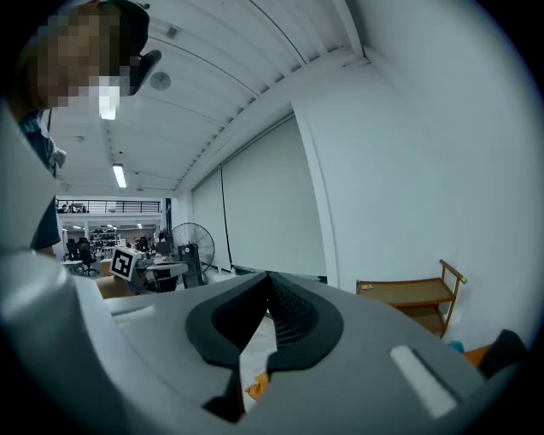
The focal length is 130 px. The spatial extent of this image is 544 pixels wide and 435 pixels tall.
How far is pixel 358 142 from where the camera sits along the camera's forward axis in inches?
33.17

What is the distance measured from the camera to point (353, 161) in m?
0.883

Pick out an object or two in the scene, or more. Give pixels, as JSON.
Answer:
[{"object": "wooden cart", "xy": [408, 297]}]

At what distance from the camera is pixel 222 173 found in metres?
2.455

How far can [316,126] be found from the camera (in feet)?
3.435

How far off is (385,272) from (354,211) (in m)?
0.532

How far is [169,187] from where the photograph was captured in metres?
3.596

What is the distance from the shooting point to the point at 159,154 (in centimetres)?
205.1

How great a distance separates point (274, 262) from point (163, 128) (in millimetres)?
2775

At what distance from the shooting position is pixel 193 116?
1505 mm

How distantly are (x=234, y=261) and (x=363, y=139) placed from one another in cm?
251.5

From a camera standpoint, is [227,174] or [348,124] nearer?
[348,124]

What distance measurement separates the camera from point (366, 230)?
857mm

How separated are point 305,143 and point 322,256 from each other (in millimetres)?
1155

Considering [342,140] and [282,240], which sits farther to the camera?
[282,240]

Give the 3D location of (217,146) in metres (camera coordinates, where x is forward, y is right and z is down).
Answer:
(2.091, -1.002, -1.298)

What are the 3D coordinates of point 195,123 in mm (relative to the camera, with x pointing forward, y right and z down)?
(1654, -1245, -1535)

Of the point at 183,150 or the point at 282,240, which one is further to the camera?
the point at 183,150
